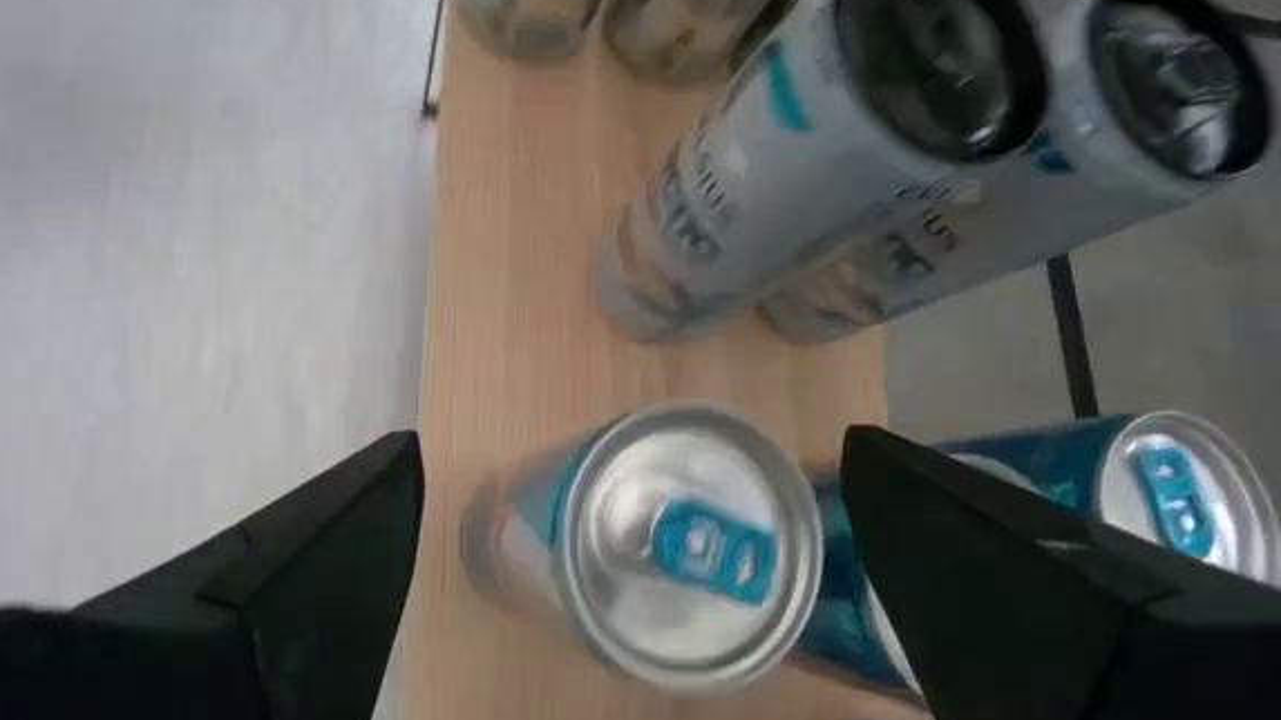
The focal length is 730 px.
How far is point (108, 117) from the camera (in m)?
0.40
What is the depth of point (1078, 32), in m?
0.17
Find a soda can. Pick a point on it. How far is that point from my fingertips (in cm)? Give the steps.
Where the fingertips would meet: pixel (630, 471), depth ~ 10.9 cm
Soda can: pixel (647, 537), depth ~ 13.4 cm
Forward = object depth - fingertip depth = 13.4 - 10.9 = 2.5 cm
Right of the fingertips ~ 0.6 cm
Down from the fingertips ~ 1.6 cm
Distance = sqrt(forward**2 + right**2 + down**2) = sqrt(2.5**2 + 0.6**2 + 1.6**2) = 3.0 cm
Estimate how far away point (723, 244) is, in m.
0.20
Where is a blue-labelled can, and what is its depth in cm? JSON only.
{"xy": [1150, 470], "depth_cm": 16.8}
